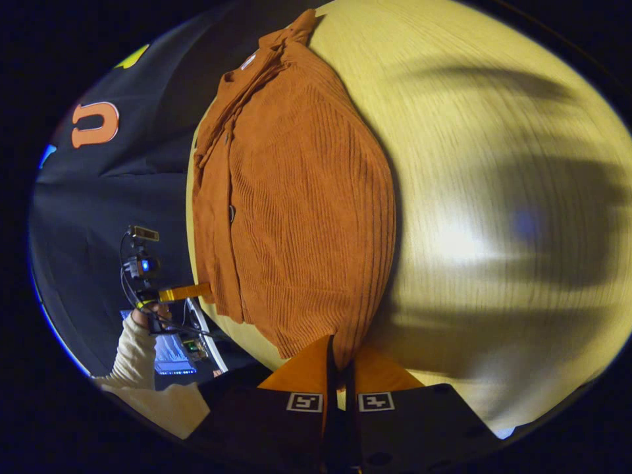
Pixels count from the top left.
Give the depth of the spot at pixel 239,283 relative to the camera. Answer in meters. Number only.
0.242
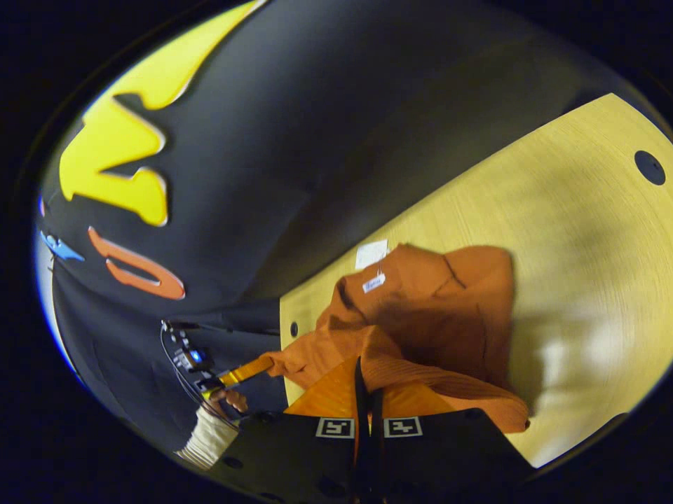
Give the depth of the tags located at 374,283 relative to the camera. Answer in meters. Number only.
0.344
